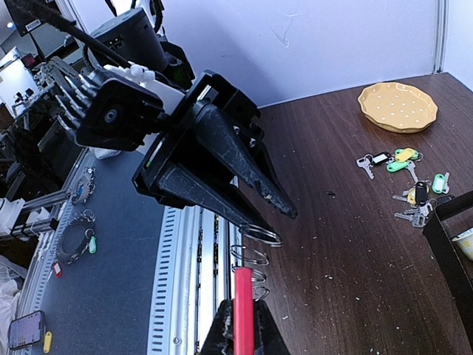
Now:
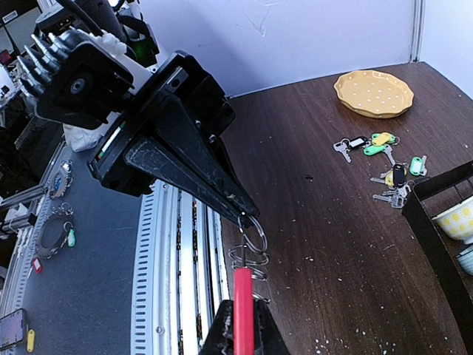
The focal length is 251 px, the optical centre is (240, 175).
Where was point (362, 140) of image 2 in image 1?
[385, 156]
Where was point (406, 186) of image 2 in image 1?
[428, 204]
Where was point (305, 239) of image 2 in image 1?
[325, 257]
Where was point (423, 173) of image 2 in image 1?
[446, 191]
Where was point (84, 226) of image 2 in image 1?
[106, 234]
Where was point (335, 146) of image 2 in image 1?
[359, 161]
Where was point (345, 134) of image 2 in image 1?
[368, 150]
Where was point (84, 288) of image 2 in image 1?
[104, 295]
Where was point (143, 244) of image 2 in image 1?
[164, 255]
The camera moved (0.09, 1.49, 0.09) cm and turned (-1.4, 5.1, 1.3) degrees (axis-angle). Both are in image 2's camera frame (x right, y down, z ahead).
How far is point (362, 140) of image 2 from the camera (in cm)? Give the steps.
Match in image 1: (385, 156)
Lens distortion: too large to triangulate
Depth by eye ~ 44.5 cm
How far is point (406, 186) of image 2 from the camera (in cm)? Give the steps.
Match in image 1: (428, 204)
Lens distortion: too large to triangulate
Depth by eye ~ 36.0 cm
